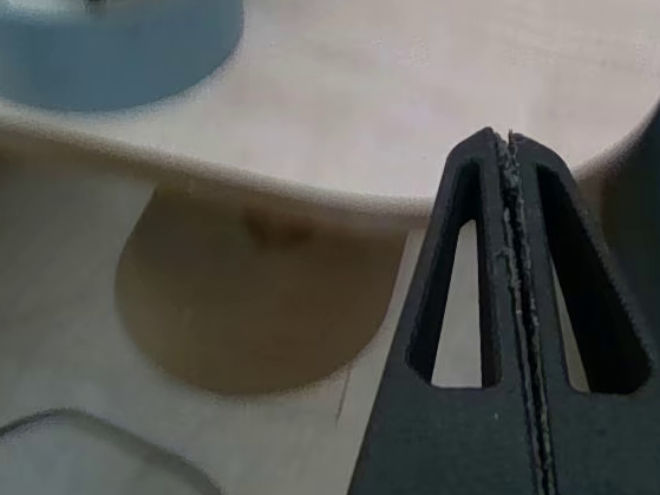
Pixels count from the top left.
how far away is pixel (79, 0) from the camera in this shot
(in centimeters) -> Around 27.6 centimeters.
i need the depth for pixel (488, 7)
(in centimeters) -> Around 36.4 centimeters.
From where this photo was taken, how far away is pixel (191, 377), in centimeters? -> Around 103.4 centimeters.
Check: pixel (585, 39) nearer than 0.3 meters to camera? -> No.
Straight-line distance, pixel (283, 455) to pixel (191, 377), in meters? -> Around 0.164 meters.
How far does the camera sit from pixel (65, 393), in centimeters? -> Around 101.2 centimeters.
